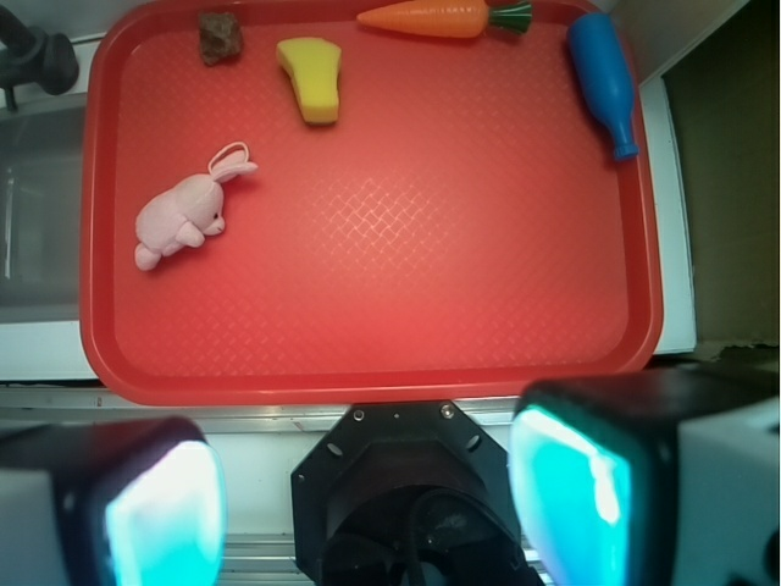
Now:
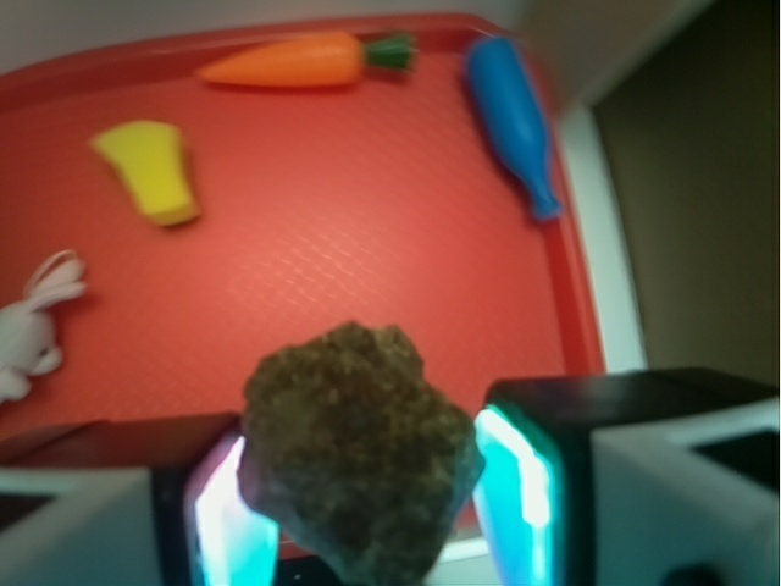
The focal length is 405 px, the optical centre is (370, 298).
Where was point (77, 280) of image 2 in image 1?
[248, 160]
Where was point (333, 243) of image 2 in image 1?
[449, 159]
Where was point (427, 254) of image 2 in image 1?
[523, 177]
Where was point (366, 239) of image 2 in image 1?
[475, 159]
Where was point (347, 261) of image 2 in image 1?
[458, 175]
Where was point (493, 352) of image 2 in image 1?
[568, 262]
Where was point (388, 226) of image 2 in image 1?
[494, 151]
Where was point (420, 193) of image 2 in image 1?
[522, 128]
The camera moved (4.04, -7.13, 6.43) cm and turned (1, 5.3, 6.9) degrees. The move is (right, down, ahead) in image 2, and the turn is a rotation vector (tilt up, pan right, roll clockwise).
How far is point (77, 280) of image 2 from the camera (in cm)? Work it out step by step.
Same point in image 1: (248, 160)
Lens distortion: too large to triangulate
Depth by eye ~ 22.6 cm
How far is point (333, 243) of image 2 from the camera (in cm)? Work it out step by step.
Same point in image 1: (449, 159)
Lens distortion: small
With the camera's turn undone = (449, 159) rotated by (-1, -5.3, -6.9) degrees = (394, 162)
Shift in y = 162 - 243 = -81 px
Pixels from centre = 162 - 298 = -136 px
Depth = (focal length * move down - pixels from centre * move ahead) / shift = (405 * (-7.13) - (-136) * 6.43) / (-81) = (-2887.65 - (-874.48)) / (-81) = -2013.17 / (-81) = 24.9 cm
